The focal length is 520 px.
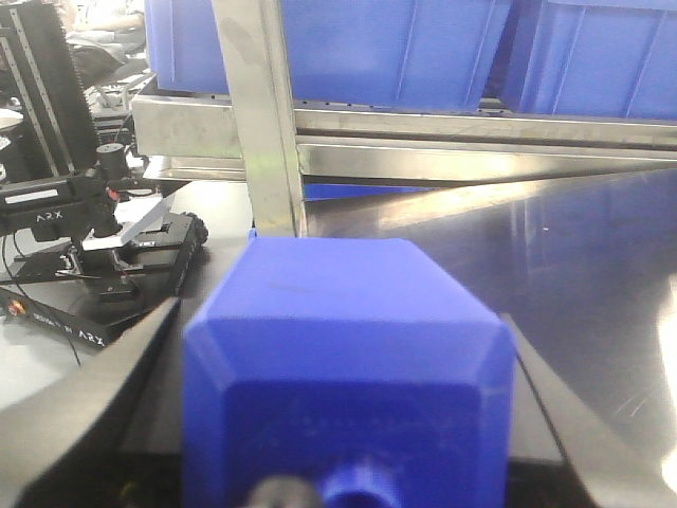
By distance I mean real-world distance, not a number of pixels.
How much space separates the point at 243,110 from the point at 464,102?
32.5 cm

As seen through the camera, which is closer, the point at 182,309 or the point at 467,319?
the point at 467,319

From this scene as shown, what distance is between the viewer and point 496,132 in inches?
25.94

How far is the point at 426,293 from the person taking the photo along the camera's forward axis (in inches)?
3.22

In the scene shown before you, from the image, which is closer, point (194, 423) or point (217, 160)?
point (194, 423)

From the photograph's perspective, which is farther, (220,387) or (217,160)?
(217,160)

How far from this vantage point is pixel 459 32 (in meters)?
0.671

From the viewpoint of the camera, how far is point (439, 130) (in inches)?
25.75

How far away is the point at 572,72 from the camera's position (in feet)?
2.145

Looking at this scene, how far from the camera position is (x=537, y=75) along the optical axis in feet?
2.174

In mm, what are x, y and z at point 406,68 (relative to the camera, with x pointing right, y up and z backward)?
(107, 209, -682)

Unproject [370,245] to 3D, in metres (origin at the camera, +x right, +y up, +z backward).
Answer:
(0.010, -0.003, -0.115)

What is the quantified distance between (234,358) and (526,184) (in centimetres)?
63.0

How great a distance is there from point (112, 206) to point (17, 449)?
4.205 feet

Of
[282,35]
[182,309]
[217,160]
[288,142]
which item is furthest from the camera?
[217,160]

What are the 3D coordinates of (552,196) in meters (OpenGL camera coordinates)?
(0.264, 0.038, -0.609)

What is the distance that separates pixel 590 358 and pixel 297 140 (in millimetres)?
380

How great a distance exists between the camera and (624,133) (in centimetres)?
67.2

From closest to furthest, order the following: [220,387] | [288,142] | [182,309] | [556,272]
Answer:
[220,387]
[182,309]
[556,272]
[288,142]

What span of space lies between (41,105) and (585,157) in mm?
1109

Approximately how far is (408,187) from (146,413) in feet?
1.933

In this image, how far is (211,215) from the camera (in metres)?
2.076

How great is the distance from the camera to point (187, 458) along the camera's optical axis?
0.072m
